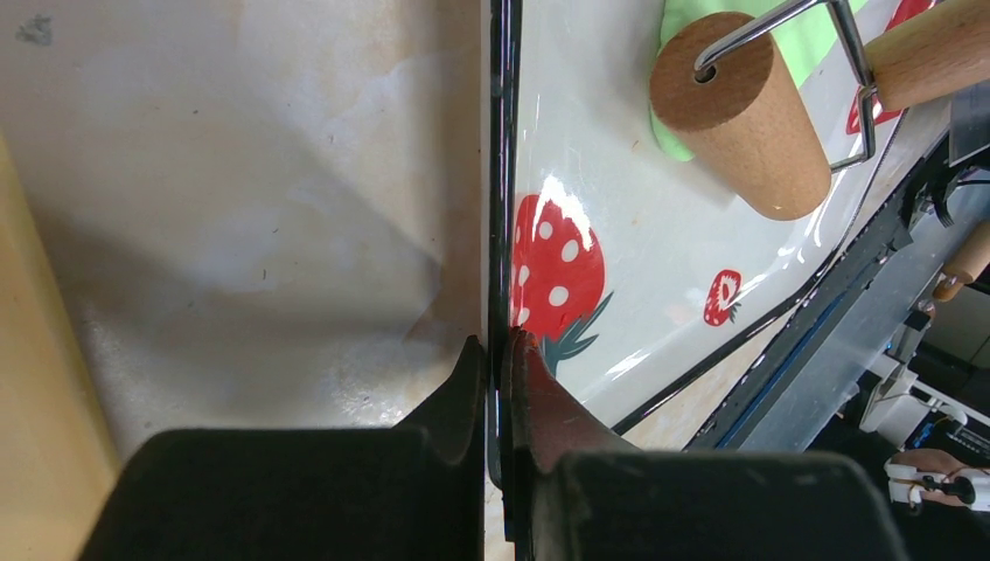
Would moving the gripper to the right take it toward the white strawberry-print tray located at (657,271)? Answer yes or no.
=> Yes.
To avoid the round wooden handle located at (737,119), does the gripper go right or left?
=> Left.
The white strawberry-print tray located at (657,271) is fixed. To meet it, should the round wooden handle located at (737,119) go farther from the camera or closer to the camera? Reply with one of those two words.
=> Farther.
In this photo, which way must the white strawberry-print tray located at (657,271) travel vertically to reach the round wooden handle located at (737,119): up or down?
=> Up.
